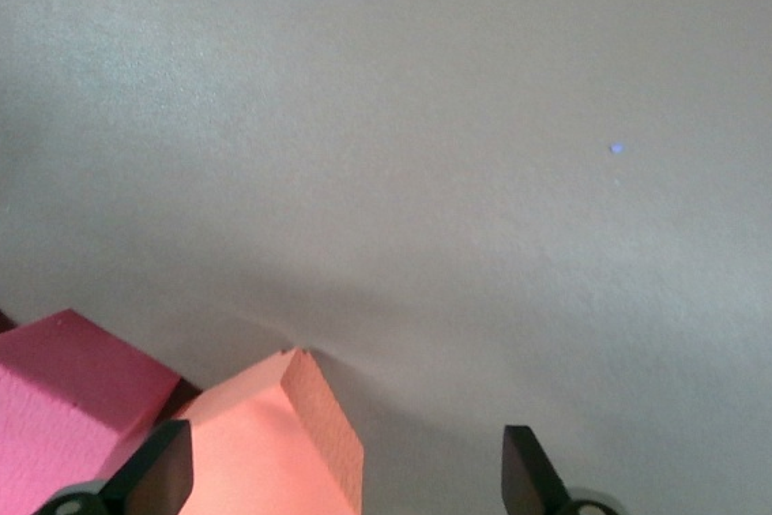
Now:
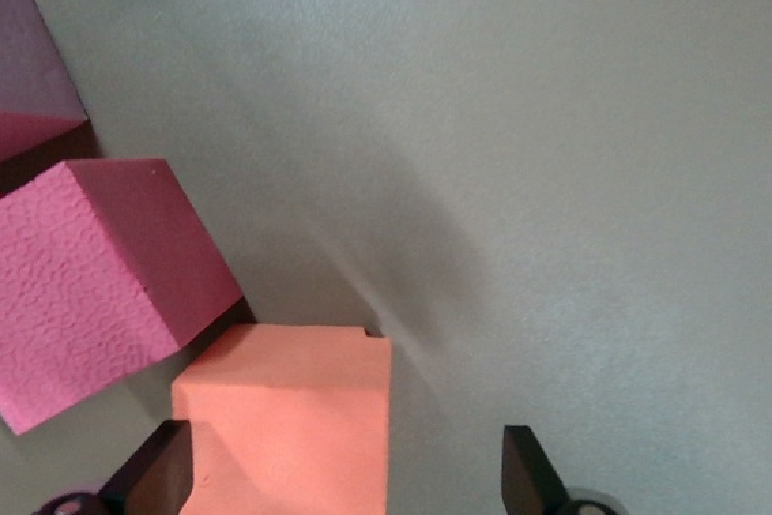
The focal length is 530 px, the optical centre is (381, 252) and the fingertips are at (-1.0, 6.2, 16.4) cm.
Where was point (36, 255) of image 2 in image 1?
out of view
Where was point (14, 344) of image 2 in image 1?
[3, 498]
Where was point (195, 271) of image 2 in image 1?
[123, 376]
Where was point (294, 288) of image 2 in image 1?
[215, 349]
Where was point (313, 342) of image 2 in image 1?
[240, 380]
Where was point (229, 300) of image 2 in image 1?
[166, 385]
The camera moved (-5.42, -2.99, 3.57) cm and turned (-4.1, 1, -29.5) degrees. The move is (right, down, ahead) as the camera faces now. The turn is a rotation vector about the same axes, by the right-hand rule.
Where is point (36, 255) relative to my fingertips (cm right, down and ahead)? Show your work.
Same point in image 1: out of view, so can't triangulate
Depth by eye ≈ 14.6 cm
Right of the camera = (x - centre x) × depth / focal length = (36 - 381) × 14.6 / 530 = -9.5 cm
Down from the camera = (y - centre y) × depth / focal length = (255 - 252) × 14.6 / 530 = 0.1 cm
Offset = (right, down, depth) - fingertips = (-9.5, 0.1, 14.6) - (-1.0, 6.2, 16.4) = (-8.5, -6.1, -1.8) cm
Between the fingers? no
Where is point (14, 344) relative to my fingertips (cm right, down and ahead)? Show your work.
Same point in image 1: (3, 498)
Lens distortion: small
Corrected for the turn = (3, 498) rotated by (4.1, -1, 29.5) degrees = (-67, 241)
Disparity in y = 241 - 344 = -103 px
Pixels from centre = 241 - 252 = -11 px
Depth = (focal length × move down - pixels from centre × move ahead) / disparity = (530 × (-2.99) - (-11) × 3.57) / (-103) = (-1584.7 - (-39.27)) / (-103) = -1545.43 / (-103) = 15.0 cm
Right of the camera = (x - centre x) × depth / focal length = (14 - 381) × 15.0 / 530 = -10.4 cm
Down from the camera = (y - centre y) × depth / focal length = (344 - 252) × 15.0 / 530 = 2.6 cm
Offset = (right, down, depth) - fingertips = (-10.4, 2.6, 15.0) - (-1.0, 6.2, 16.4) = (-9.4, -3.6, -1.4) cm
Between the fingers? no
